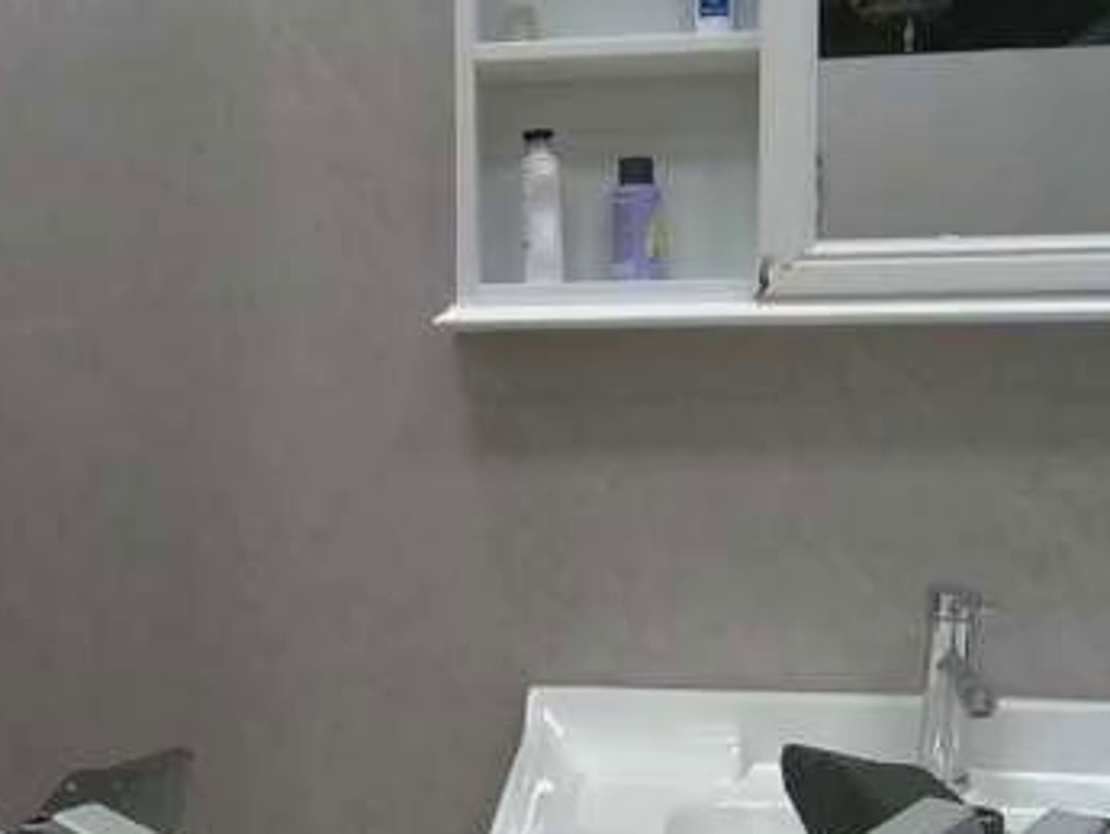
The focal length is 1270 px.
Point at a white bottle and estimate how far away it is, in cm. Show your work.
Position in the image: (535, 172)
Endpoints: (539, 130), (544, 281)
Size in the image = √((544 - 539)² + (281 - 130)²) = 151 px
Actual size ≈ 14.5 cm
Depth = focal length × actual size / size in the image = 1270 × 14.5 / 151 = 122.0 cm
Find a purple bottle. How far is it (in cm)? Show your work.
Position in the image: (635, 204)
Endpoints: (640, 159), (640, 278)
Size in the image = 278 - 159 = 119 px
Actual size ≈ 11.4 cm
Depth = focal length × actual size / size in the image = 1270 × 11.4 / 119 = 121.7 cm
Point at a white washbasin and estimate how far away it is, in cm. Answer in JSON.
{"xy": [635, 784], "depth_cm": 122.0}
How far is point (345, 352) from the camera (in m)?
1.33
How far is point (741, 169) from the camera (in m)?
1.24
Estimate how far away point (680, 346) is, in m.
1.27
